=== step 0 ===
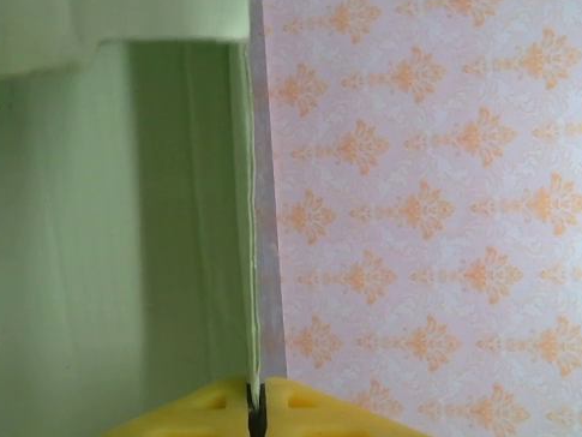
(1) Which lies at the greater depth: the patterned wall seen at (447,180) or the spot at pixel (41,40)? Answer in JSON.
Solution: {"estimate": "patterned wall seen at (447,180)"}
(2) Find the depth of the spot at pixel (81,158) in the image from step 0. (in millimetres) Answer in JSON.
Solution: {"estimate_mm": 107}
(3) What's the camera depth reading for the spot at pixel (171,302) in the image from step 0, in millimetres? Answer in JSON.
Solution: {"estimate_mm": 119}
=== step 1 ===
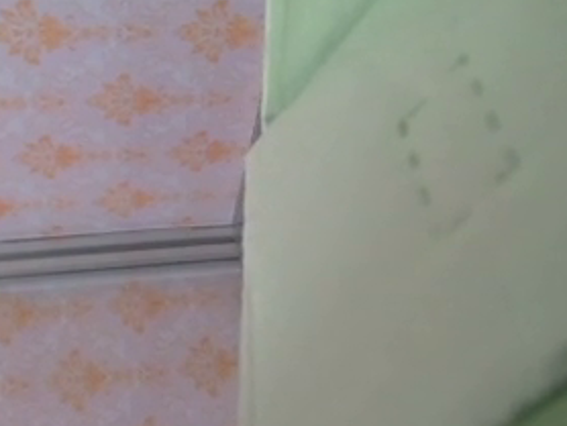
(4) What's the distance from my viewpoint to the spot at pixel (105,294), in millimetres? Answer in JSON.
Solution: {"estimate_mm": 768}
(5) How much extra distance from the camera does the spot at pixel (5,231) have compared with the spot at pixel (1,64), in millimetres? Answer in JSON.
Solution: {"estimate_mm": 186}
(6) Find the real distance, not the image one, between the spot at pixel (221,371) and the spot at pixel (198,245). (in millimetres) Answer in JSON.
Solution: {"estimate_mm": 127}
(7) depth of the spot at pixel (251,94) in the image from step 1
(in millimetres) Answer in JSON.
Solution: {"estimate_mm": 620}
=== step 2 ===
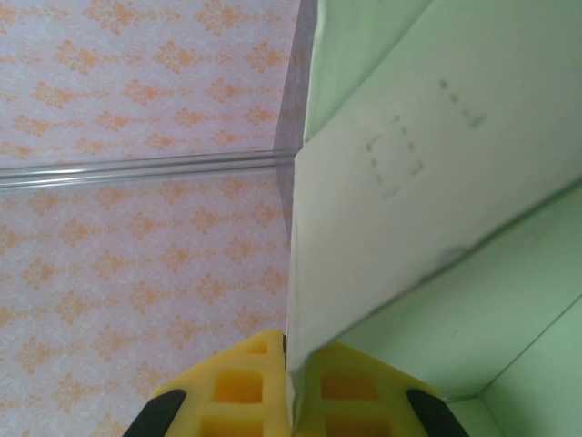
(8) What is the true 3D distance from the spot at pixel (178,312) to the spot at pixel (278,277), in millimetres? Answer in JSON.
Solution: {"estimate_mm": 200}
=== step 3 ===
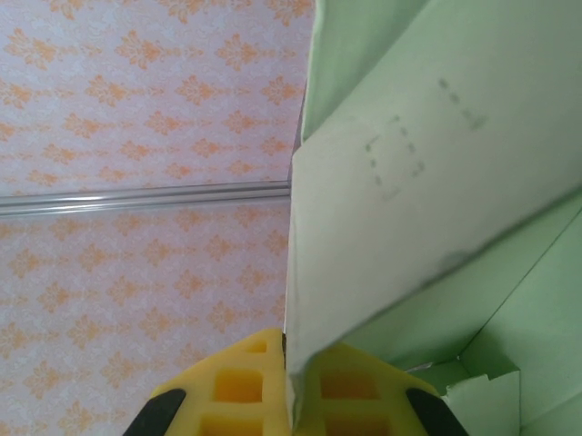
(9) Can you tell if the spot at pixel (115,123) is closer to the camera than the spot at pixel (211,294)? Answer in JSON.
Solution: {"estimate": true}
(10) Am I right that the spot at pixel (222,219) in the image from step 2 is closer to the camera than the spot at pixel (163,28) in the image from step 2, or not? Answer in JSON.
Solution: {"estimate": false}
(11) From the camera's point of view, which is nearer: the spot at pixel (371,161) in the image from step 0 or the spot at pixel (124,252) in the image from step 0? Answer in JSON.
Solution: {"estimate": "spot at pixel (124,252) in the image from step 0"}
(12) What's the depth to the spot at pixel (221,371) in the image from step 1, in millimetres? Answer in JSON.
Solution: {"estimate_mm": 750}
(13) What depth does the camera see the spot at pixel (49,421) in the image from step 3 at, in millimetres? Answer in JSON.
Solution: {"estimate_mm": 578}
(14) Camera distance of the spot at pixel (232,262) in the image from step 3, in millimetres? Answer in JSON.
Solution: {"estimate_mm": 732}
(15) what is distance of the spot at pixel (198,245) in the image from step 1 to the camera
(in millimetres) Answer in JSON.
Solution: {"estimate_mm": 788}
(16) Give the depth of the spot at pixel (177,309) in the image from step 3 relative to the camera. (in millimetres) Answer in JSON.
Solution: {"estimate_mm": 679}
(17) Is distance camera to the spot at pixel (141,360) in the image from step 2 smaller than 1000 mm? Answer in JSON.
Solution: {"estimate": true}
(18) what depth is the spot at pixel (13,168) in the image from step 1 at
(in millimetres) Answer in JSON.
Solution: {"estimate_mm": 654}
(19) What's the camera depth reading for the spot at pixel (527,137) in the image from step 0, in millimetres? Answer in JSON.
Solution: {"estimate_mm": 485}
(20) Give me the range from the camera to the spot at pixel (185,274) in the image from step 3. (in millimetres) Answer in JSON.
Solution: {"estimate_mm": 710}
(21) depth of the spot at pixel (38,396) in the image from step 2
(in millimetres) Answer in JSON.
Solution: {"estimate_mm": 587}
